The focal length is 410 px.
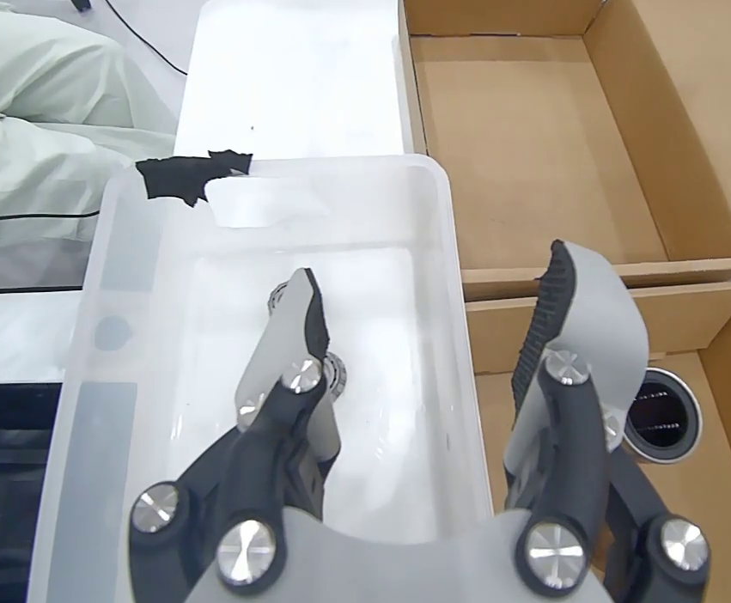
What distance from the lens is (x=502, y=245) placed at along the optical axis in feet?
1.04

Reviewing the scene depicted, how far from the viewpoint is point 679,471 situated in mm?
253

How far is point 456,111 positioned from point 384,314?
0.686 feet

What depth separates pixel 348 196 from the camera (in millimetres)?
268

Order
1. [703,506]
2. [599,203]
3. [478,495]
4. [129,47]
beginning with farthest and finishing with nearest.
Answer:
[129,47], [599,203], [703,506], [478,495]

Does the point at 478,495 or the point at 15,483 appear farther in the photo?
the point at 15,483

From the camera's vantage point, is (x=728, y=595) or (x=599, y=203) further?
(x=599, y=203)

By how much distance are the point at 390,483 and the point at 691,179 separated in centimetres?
31.4

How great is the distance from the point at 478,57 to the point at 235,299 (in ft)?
1.08

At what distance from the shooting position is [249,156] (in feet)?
0.78

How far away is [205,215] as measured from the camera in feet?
0.96

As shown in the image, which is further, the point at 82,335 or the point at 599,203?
the point at 599,203

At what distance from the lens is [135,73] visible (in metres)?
0.66

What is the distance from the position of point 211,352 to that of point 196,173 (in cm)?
12.6

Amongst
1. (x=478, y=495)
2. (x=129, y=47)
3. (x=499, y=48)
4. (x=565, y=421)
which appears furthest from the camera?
(x=129, y=47)

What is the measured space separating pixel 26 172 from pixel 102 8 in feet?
3.80

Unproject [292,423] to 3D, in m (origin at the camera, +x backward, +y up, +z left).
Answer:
(-0.084, -0.024, 0.014)

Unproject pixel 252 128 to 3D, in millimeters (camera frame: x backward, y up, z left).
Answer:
(-378, 157, 104)

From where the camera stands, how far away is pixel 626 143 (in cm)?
34.2

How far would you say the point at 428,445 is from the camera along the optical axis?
276 millimetres

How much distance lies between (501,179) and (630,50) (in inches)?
6.99

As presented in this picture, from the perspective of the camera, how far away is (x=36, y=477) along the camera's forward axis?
582 millimetres

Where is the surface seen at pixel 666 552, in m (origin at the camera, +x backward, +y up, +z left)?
(-0.062, -0.042, -0.049)
